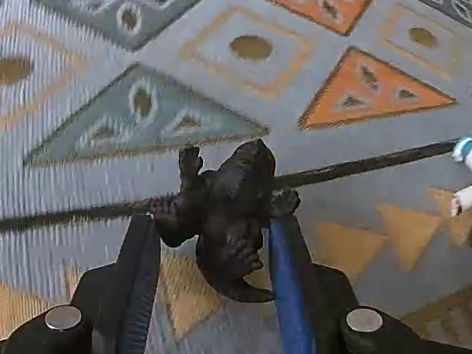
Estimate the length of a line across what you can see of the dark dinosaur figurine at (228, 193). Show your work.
True size ≈ 4.0 cm
Opposite edges: (204, 279), (242, 144)
Apparent size = √((242 − 204)² + (279 − 144)²) = 140 px
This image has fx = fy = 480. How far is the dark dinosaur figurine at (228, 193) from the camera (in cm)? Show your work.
Distance from the camera = focal length × true size / apparent size = 480 × 4.0 / 140 = 13.7 cm
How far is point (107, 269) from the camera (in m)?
0.095
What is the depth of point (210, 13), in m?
0.207
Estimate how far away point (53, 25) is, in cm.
18.6
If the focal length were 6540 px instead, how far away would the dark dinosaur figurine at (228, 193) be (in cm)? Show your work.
Distance from the camera = focal length × true size / apparent size = 6540 × 4.0 / 140 = 186.9 cm
